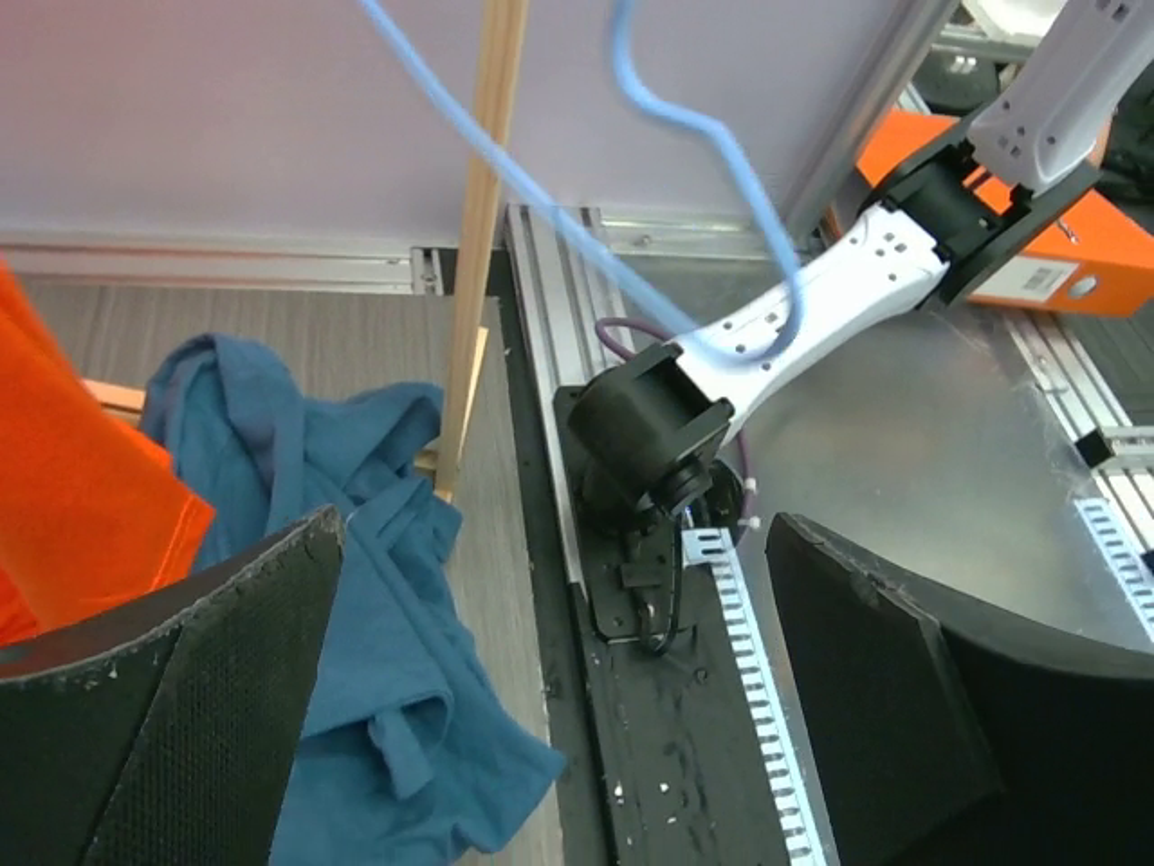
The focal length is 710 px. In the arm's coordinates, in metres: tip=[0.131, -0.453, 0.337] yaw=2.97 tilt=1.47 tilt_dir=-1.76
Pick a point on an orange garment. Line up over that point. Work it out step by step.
Orange garment: at (101, 527)
Spot straight below the gripper: (487, 732)
Gap right in the image ≈ -0.135 m
Gap up in the image ≈ 0.033 m
Image right, in the arm's axes = (cos(yaw), sin(yaw)) = (cos(2.97), sin(2.97)) = (-0.985, 0.171)
Image up, in the arm's axes = (-sin(yaw), cos(yaw)) = (-0.171, -0.985)
Move = gap right × image right + gap up × image up = -0.135 × (-0.985, 0.171) + 0.033 × (-0.171, -0.985) = (0.127, -0.056) m
Goal = tip + move = (0.131, -0.453) + (0.127, -0.056) = (0.258, -0.509) m
Distance to move = √(0.127² + (-0.056)²) = 0.139 m
Lined up before the move (within 0.02 m)? 0.139 ≥ 0.02, so no
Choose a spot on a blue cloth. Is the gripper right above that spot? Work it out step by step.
Blue cloth: at (415, 771)
Spot straight below the gripper: (487, 732)
Gap right in the image ≈ -0.030 m
Gap up in the image ≈ -0.019 m
Image right, in the arm's axes = (cos(yaw), sin(yaw)) = (cos(2.97), sin(2.97)) = (-0.985, 0.171)
Image up, in the arm's axes = (-sin(yaw), cos(yaw)) = (-0.171, -0.985)
Move = gap right × image right + gap up × image up = -0.030 × (-0.985, 0.171) + (-0.019) × (-0.171, -0.985) = (0.033, 0.014) m
Goal = tip + move = (0.131, -0.453) + (0.033, 0.014) = (0.164, -0.439) m
Distance to move = √(0.033² + 0.014²) = 0.036 m
Lined up (within 0.02 m)? 0.036 ≥ 0.02, so no
